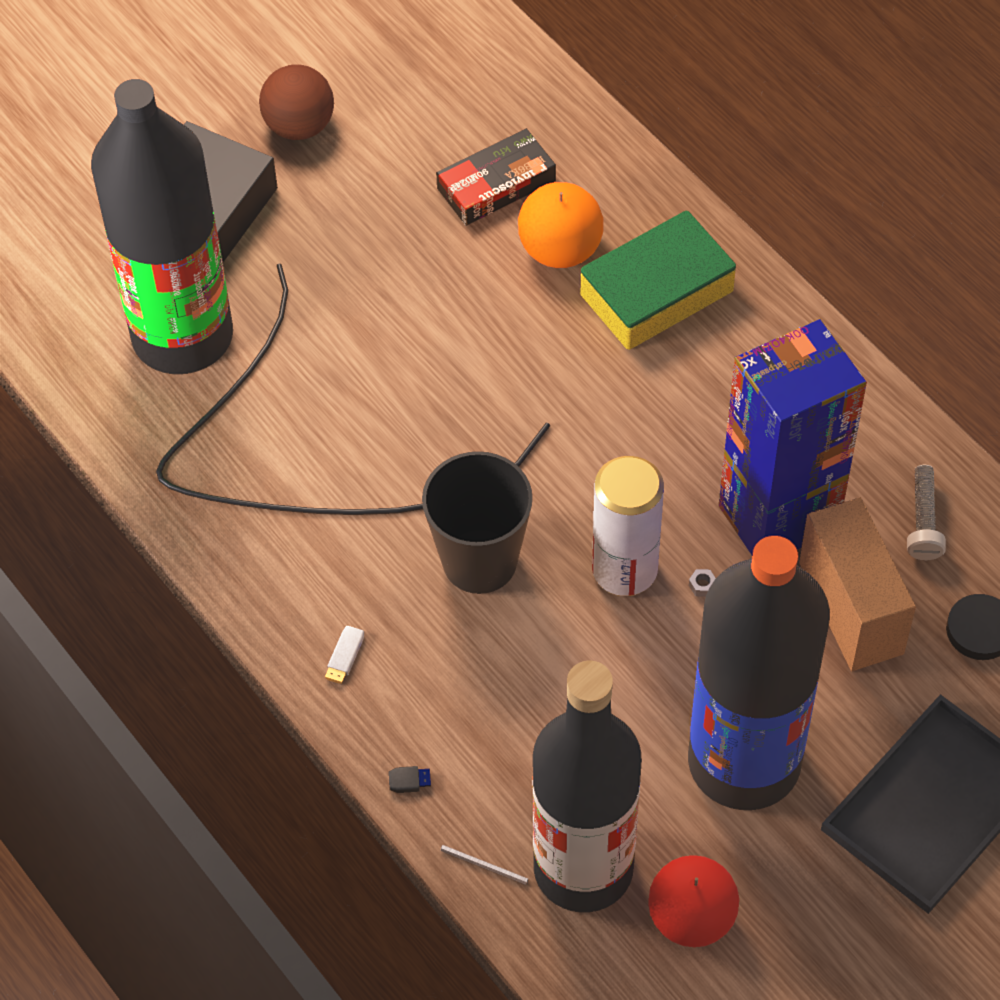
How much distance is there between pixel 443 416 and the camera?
2.198 m

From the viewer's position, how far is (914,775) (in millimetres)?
2016

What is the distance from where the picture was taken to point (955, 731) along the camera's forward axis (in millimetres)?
2035

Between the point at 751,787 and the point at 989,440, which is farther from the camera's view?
the point at 989,440

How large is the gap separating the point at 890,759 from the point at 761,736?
0.171 meters

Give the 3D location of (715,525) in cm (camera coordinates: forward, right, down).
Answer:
(213.9, 17.6, 2.1)

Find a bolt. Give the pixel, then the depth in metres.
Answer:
[925, 531], 2.098 metres

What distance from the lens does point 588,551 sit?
6.980 ft

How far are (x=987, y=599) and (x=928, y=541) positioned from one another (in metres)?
0.065

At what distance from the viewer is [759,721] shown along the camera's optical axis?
6.160 feet

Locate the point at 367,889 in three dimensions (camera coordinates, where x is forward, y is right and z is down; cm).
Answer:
(284.7, -14.4, 42.2)

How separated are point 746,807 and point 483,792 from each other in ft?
0.661

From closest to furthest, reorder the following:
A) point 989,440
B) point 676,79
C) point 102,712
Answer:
1. point 102,712
2. point 989,440
3. point 676,79

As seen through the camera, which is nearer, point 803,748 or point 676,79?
point 803,748

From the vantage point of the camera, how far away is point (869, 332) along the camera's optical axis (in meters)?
3.223

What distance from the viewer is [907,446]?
2.176 metres

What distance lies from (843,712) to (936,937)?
19.5cm

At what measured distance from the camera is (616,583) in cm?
208.5

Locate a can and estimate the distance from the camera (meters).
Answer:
(627, 525), 2.007 meters
